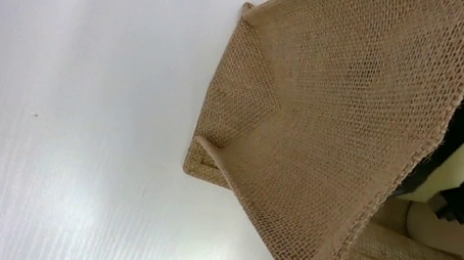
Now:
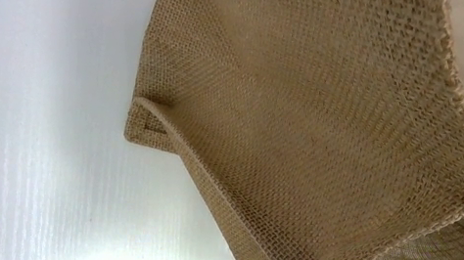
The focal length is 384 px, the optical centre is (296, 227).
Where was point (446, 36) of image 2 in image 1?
moved
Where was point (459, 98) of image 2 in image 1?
moved
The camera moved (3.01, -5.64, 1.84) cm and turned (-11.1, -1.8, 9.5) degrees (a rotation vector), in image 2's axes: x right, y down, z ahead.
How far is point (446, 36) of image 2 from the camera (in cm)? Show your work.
Match in image 1: it moved, so can't triangulate
Depth: about 9.4 cm
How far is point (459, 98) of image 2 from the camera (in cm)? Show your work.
Match in image 1: it moved, so can't triangulate
Depth: about 9.9 cm
